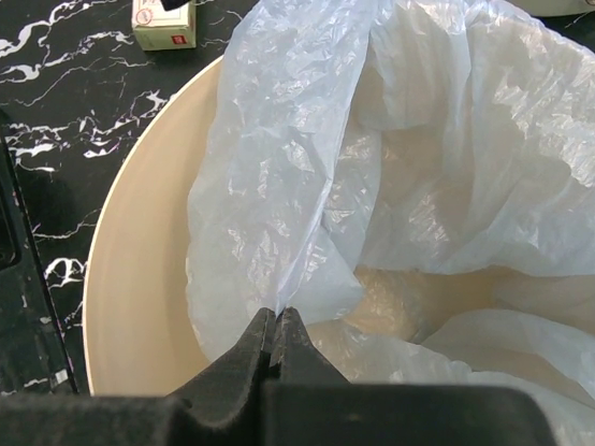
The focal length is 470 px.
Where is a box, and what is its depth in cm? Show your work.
Location: (161, 27)
Edge pixels: (132, 25), (194, 25)
Size in the image = 194 - 132 = 62 px
Actual size ≈ 5.9 cm
Distance = focal length * actual size / size in the image = 470 * 5.9 / 62 = 44.7 cm
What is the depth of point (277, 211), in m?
0.16
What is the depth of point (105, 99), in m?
0.46
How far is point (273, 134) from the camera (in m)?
0.16
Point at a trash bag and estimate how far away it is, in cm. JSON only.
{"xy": [452, 193], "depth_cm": 23.5}
